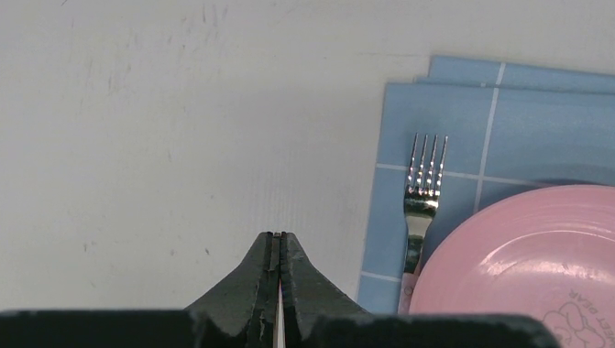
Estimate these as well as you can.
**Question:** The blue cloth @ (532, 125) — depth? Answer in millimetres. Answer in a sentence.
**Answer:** The z-distance from the camera to the blue cloth @ (532, 125) is 273 millimetres.

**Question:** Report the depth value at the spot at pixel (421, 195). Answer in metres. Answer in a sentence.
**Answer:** Relative to the camera, the spot at pixel (421, 195) sits at a depth of 0.290 metres.

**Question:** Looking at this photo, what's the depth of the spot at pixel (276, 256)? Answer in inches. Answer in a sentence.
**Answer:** The z-distance from the camera to the spot at pixel (276, 256) is 4.4 inches.

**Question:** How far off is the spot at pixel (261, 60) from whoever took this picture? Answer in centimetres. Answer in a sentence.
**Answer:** Measured from the camera, the spot at pixel (261, 60) is 33.1 centimetres away.

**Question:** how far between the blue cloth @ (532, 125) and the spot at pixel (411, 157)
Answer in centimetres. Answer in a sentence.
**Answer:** Measured in 3D, the distance from the blue cloth @ (532, 125) to the spot at pixel (411, 157) is 8.0 centimetres.

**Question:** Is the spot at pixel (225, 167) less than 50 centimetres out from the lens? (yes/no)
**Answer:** Yes

